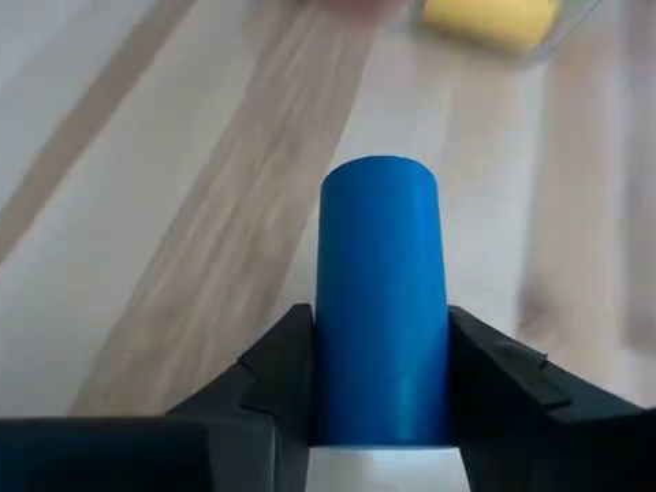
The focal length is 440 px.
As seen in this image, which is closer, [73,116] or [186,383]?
[186,383]

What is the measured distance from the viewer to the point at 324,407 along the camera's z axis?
0.278 ft

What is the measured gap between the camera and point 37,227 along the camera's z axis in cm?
15.7

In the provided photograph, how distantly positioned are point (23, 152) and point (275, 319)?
0.116m

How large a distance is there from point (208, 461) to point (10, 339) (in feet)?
0.441

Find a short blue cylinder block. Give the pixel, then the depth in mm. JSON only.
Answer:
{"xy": [380, 308], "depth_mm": 87}

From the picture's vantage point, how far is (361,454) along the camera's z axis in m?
0.140

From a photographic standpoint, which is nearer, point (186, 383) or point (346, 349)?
point (346, 349)

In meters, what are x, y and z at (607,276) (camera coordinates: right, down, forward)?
(0.117, 0.013, 0.183)

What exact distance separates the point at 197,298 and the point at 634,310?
0.171 m

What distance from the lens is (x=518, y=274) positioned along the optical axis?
0.178 m

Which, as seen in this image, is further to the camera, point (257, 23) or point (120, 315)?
point (257, 23)

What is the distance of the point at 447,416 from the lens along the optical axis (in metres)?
0.084

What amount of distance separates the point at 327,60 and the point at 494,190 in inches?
3.93

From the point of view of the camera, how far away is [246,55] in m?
0.209

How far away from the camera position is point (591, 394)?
0.207 feet

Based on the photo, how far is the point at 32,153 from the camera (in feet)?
0.558

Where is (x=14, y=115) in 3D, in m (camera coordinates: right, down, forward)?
(-0.124, -0.051, 0.176)
